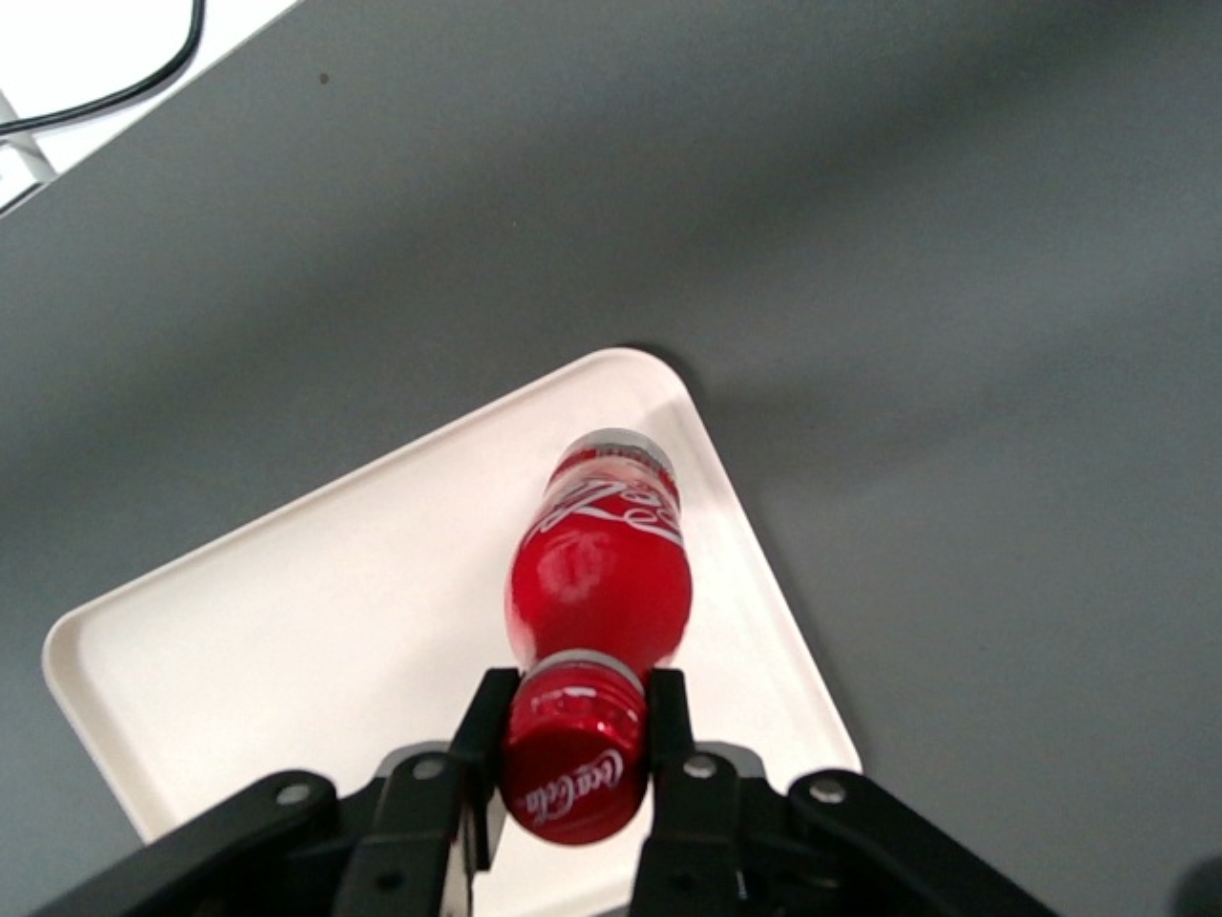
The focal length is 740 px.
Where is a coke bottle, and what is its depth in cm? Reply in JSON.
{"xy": [596, 575], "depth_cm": 16.8}
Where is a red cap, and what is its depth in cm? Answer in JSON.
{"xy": [569, 767], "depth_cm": 12.1}
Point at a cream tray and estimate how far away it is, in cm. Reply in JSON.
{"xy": [308, 652], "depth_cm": 37.7}
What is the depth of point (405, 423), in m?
0.352
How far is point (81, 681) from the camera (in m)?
0.389
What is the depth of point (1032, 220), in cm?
31.6
